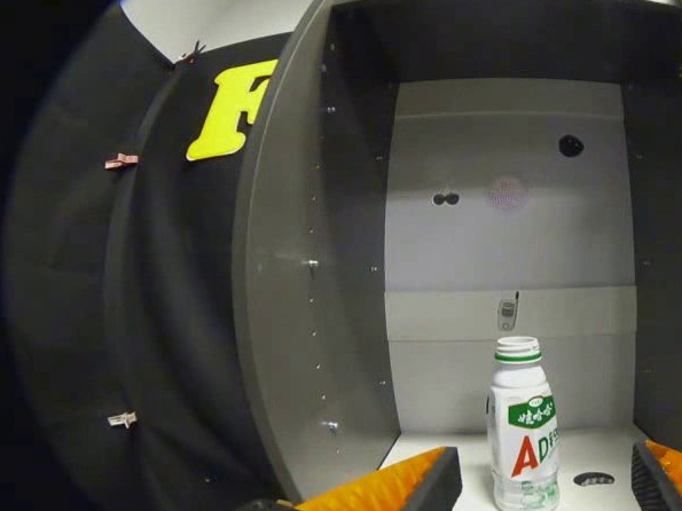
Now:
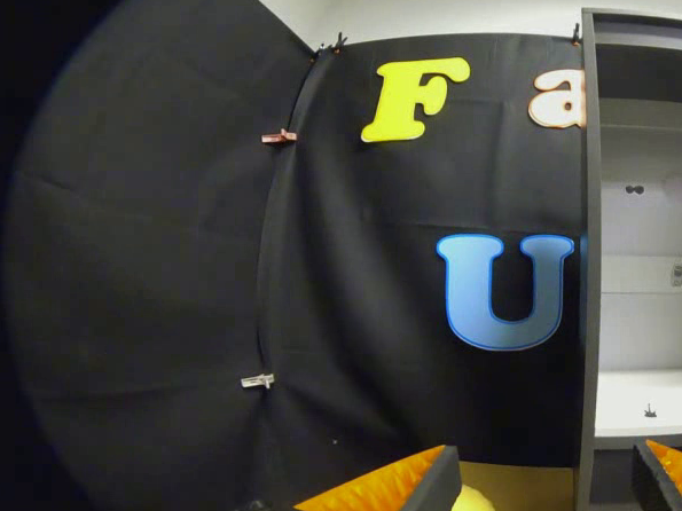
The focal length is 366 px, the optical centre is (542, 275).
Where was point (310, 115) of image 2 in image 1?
[151, 134]
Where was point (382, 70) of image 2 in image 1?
[220, 78]
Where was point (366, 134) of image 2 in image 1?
[191, 152]
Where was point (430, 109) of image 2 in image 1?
[252, 117]
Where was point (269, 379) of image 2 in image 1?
[131, 418]
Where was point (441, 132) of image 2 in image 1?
[259, 140]
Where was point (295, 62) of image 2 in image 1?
[151, 78]
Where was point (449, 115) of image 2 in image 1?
[270, 119]
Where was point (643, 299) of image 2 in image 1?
[454, 350]
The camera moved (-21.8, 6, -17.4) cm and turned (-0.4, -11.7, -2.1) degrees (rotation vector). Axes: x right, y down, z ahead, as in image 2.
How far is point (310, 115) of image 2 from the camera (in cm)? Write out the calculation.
Same point in image 1: (151, 134)
Lens distortion: too large to triangulate
Depth ≈ 82.7 cm
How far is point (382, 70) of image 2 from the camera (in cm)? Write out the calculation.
Same point in image 1: (220, 78)
Lens distortion: too large to triangulate
Depth ≈ 85.2 cm
